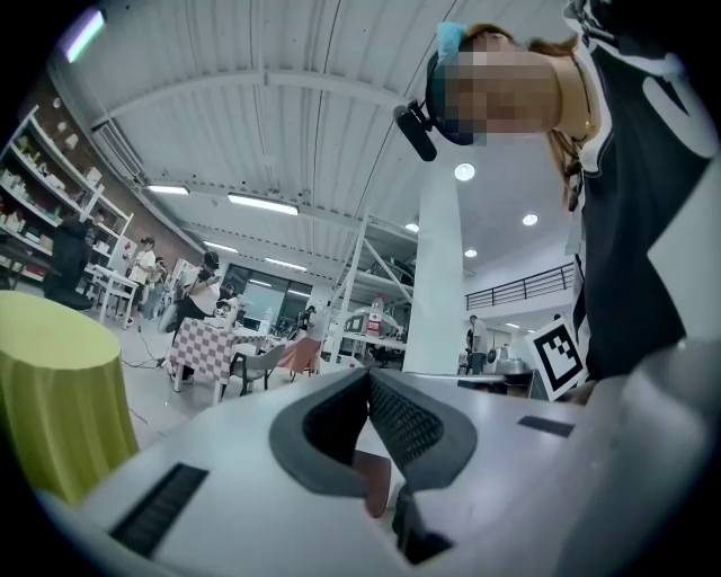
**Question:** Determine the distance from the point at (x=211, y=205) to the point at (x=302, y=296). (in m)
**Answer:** I get 3.49m.

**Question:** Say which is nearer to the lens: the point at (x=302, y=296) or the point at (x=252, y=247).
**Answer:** Looks like the point at (x=252, y=247).

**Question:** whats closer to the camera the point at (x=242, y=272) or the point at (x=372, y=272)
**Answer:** The point at (x=372, y=272) is closest.

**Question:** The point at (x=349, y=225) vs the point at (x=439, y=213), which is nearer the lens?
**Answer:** the point at (x=439, y=213)

